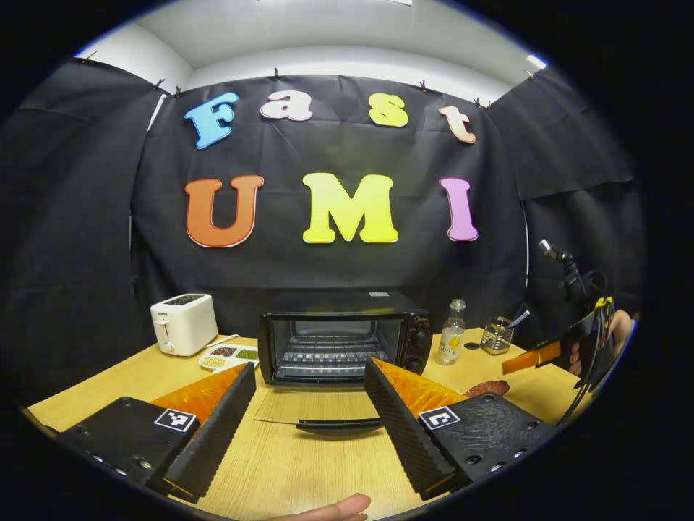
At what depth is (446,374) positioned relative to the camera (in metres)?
0.434

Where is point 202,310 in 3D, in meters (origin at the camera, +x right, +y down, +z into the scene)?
(-0.399, 0.158, 0.539)

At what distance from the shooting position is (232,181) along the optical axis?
0.705 metres

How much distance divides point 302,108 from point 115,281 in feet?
3.487

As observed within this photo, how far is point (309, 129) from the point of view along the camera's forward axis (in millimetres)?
769

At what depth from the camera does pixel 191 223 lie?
0.664 m

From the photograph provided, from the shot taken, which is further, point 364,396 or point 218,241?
point 218,241

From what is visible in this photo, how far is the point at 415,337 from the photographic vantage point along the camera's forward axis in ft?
1.264

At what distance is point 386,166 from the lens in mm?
837

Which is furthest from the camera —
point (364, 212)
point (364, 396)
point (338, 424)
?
point (364, 212)

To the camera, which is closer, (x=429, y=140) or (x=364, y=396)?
(x=364, y=396)

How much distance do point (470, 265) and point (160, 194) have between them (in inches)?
47.91

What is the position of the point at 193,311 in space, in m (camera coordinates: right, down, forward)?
(-0.394, 0.152, 0.490)

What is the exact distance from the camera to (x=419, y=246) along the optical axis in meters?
0.801

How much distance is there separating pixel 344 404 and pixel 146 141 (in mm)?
1200

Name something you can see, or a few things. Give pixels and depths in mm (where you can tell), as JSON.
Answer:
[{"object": "food", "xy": [486, 388]}, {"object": "black electric oven", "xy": [342, 341], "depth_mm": 563}, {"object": "compartment tray", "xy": [227, 355], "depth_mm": 471}, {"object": "white toaster", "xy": [183, 324], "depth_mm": 437}]

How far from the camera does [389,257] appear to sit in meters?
0.786

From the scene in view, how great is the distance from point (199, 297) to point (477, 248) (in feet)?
3.322
